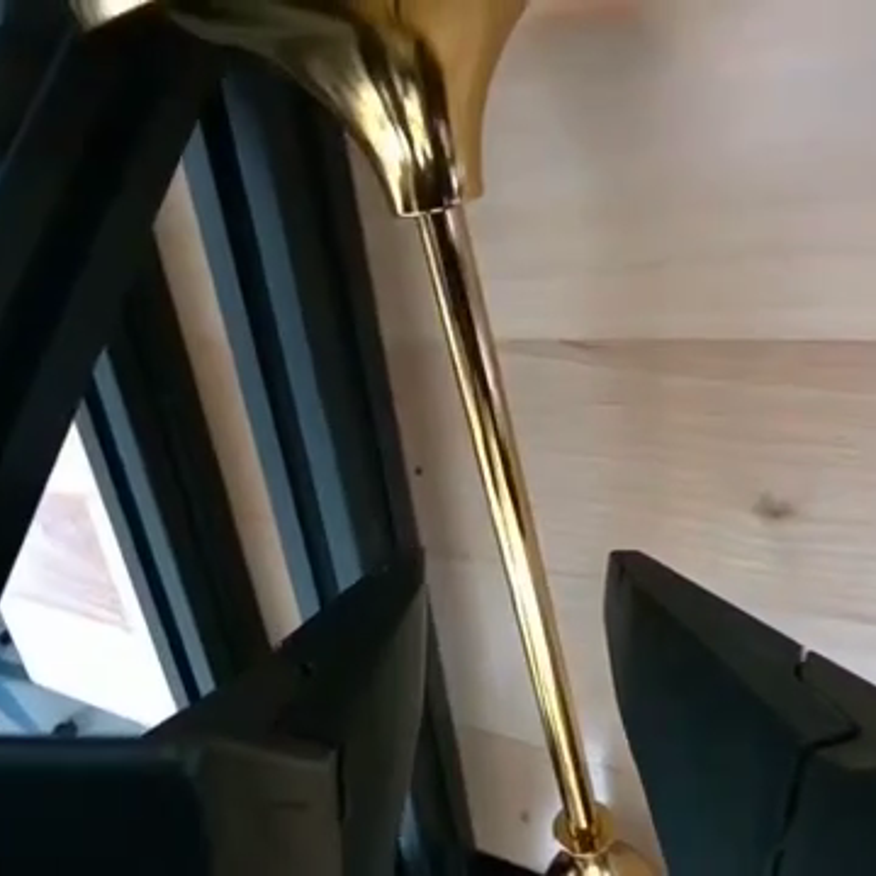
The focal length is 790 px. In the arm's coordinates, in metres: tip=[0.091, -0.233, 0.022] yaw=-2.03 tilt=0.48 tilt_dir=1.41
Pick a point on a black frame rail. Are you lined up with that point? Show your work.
Black frame rail: at (20, 417)
Spot straight below the gripper: (590, 469)
Error right in the picture ≈ -0.048 m
Error up in the picture ≈ 0.030 m
Picture right, in the arm's axes = (cos(yaw), sin(yaw)) = (cos(-2.03), sin(-2.03)) = (-0.443, -0.896)
Picture up, in the arm's axes = (-sin(yaw), cos(yaw)) = (0.896, -0.443)
Move = error right × picture right + error up × picture up = -0.048 × (-0.443, -0.896) + 0.030 × (0.896, -0.443) = (0.048, 0.030) m
Goal = tip + move = (0.091, -0.233) + (0.048, 0.030) = (0.139, -0.203) m
Length of the move = √(0.048² + 0.030²) = 0.057 m
Lined up (within 0.02 m)? 0.057 ≥ 0.02, so no
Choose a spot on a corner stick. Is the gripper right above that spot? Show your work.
Corner stick: at (492, 439)
Spot straight below the gripper: (590, 469)
Error right in the picture ≈ -0.004 m
Error up in the picture ≈ 0.020 m
Picture right, in the arm's axes = (cos(yaw), sin(yaw)) = (cos(-2.03), sin(-2.03)) = (-0.443, -0.896)
Picture up, in the arm's axes = (-sin(yaw), cos(yaw)) = (0.896, -0.443)
Move = error right × picture right + error up × picture up = -0.004 × (-0.443, -0.896) + 0.020 × (0.896, -0.443) = (0.020, -0.005) m
Goal = tip + move = (0.091, -0.233) + (0.020, -0.005) = (0.111, -0.238) m
Length of the move = √(0.020² + (-0.005)²) = 0.021 m
Lined up (within 0.02 m)? 0.021 ≥ 0.02, so no
